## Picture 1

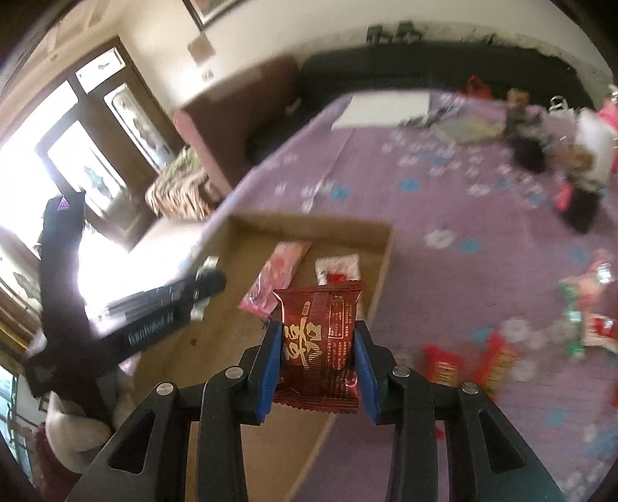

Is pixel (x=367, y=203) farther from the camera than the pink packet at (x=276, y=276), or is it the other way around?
pixel (x=367, y=203)
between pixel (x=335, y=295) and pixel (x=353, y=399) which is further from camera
pixel (x=335, y=295)
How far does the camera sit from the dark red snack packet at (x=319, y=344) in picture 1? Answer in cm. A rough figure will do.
10
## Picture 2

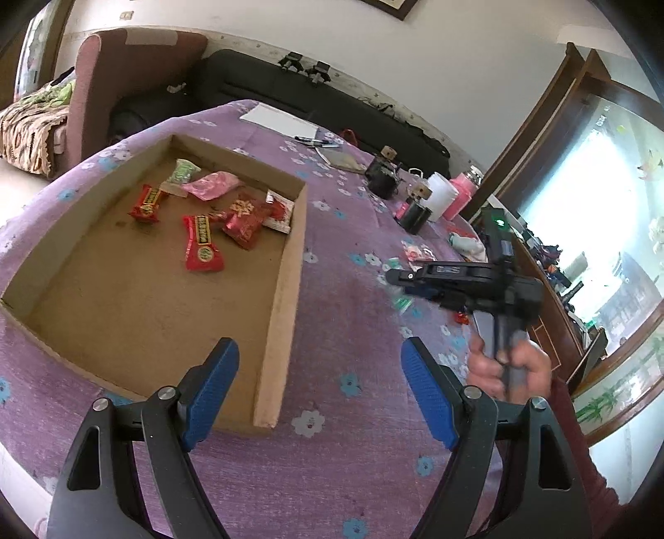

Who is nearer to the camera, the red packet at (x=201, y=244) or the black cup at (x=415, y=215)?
red packet
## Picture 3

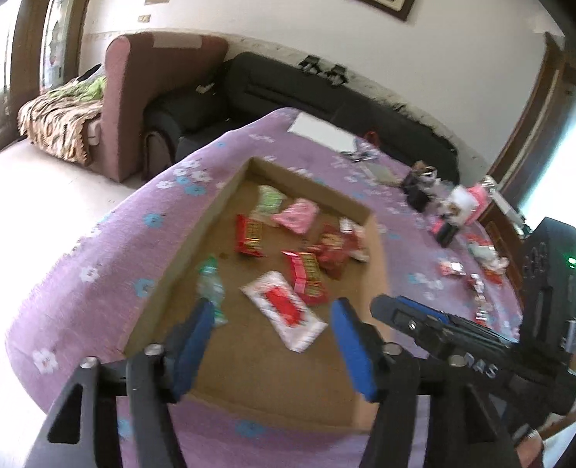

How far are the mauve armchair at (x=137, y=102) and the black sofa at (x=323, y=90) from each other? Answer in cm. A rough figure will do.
111
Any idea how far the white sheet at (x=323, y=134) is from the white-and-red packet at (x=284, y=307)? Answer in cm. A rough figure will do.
54
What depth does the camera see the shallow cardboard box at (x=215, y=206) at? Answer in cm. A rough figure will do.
24
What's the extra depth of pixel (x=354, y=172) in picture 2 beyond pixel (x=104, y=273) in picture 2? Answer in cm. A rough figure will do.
40
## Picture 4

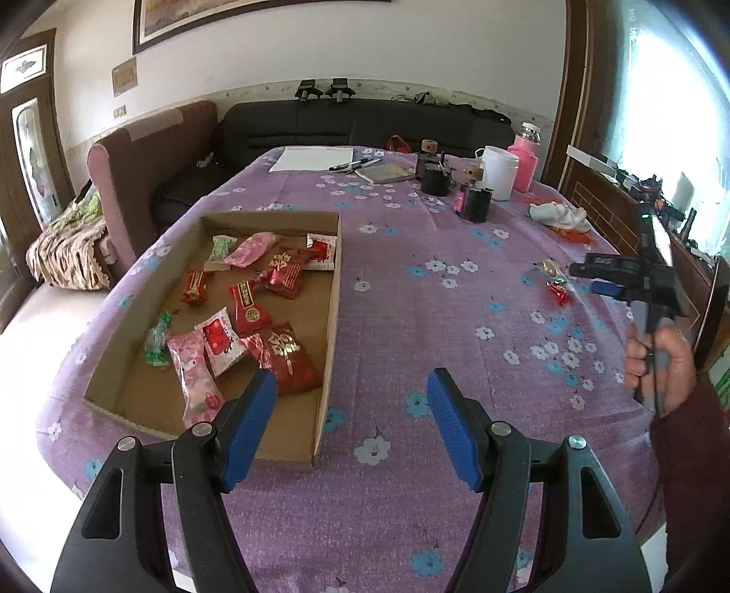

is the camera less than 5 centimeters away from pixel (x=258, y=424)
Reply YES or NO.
NO
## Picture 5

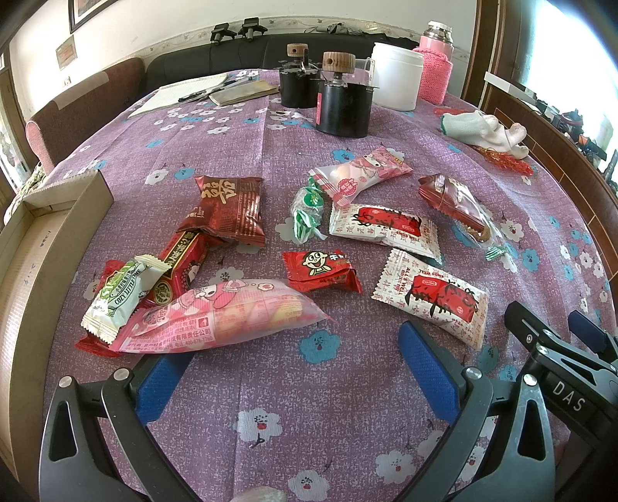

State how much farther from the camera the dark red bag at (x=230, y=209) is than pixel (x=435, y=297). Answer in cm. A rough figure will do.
3
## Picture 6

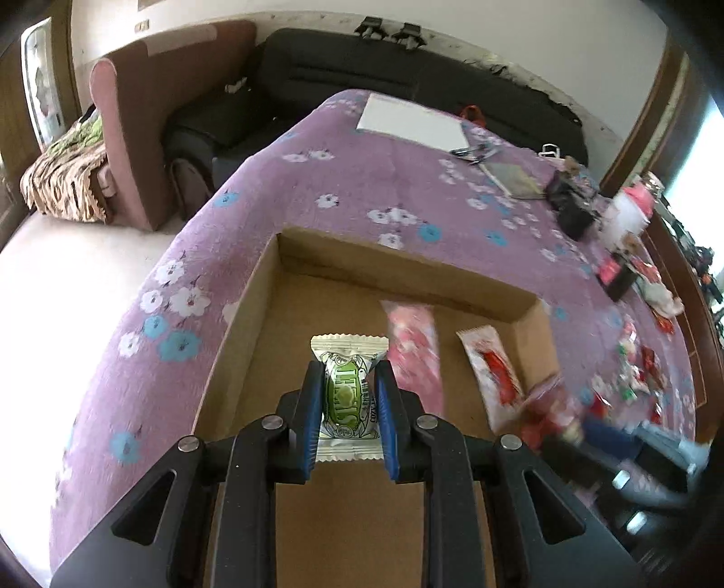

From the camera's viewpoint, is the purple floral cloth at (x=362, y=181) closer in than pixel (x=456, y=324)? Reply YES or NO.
NO
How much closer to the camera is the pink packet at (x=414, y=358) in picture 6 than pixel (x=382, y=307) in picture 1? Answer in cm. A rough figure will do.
4
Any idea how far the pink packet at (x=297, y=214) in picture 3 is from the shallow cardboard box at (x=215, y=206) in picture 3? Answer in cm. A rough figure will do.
10
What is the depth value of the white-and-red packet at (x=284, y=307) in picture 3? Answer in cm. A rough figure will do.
20
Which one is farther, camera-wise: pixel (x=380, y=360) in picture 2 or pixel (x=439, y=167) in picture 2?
pixel (x=439, y=167) in picture 2
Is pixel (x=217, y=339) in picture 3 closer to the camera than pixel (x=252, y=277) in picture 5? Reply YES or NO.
NO
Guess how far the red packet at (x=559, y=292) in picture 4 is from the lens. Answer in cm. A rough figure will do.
31
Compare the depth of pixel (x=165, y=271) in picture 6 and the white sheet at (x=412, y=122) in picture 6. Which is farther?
white sheet at (x=412, y=122) in picture 6
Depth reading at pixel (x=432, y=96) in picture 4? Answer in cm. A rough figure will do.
130
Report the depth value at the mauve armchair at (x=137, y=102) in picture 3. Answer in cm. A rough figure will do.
92
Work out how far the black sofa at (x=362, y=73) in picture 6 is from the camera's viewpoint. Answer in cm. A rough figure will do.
96
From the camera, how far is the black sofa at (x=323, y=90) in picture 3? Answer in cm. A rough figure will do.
132
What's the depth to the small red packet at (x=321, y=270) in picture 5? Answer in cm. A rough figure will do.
12
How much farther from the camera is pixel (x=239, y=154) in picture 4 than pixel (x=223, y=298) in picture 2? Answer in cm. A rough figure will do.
116
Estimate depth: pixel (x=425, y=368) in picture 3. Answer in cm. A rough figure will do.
7
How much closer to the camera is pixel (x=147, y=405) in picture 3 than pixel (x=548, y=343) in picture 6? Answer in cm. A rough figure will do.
12
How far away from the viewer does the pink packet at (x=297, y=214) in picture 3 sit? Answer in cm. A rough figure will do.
29
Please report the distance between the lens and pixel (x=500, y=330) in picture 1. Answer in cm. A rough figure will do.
14
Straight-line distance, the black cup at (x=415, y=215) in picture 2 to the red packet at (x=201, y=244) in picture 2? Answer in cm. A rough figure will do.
38
